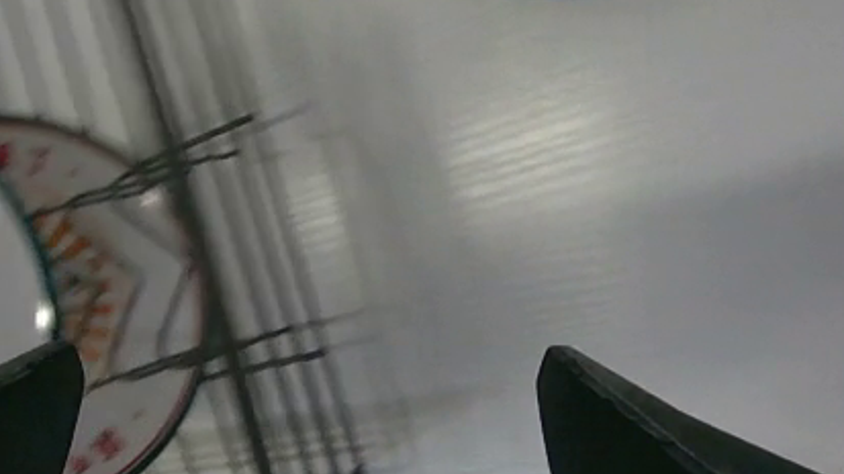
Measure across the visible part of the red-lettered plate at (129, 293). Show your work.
True size ≈ 15.9 cm
Edges: (55, 125), (147, 464)
Size in the image = √((147 - 55)² + (464 - 125)²) = 351 px
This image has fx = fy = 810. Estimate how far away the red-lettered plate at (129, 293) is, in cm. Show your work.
Depth = focal length × true size / size in the image = 810 × 15.9 / 351 = 36.7 cm
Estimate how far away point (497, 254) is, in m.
0.329
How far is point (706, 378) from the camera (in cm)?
29.5
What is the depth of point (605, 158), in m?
0.300
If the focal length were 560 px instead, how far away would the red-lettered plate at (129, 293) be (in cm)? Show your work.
Depth = focal length × true size / size in the image = 560 × 15.9 / 351 = 25.4 cm
